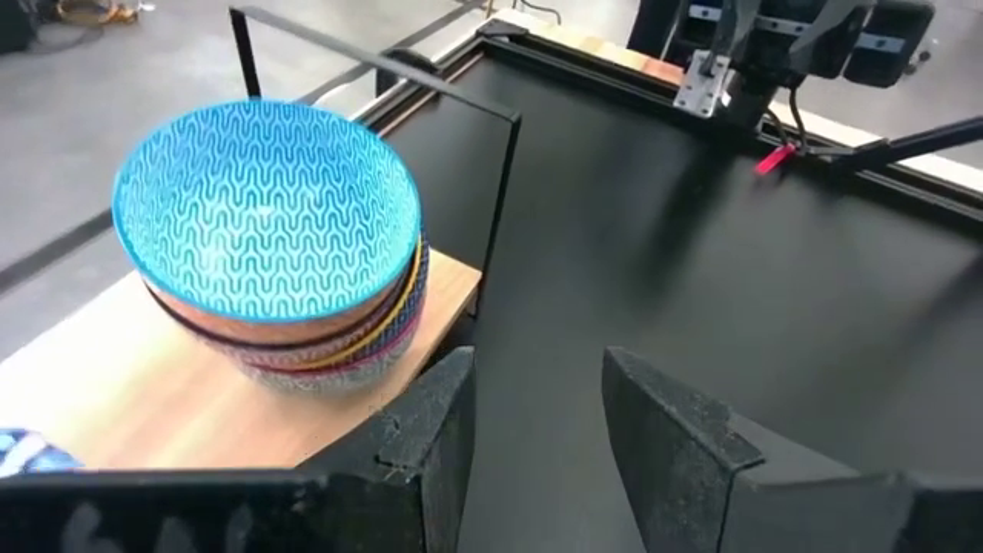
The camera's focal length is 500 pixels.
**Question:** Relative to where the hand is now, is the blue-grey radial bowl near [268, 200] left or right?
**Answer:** left

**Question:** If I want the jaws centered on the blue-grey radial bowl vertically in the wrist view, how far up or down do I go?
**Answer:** up by 12 millimeters

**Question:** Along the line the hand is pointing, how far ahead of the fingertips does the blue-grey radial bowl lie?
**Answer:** 132 millimeters

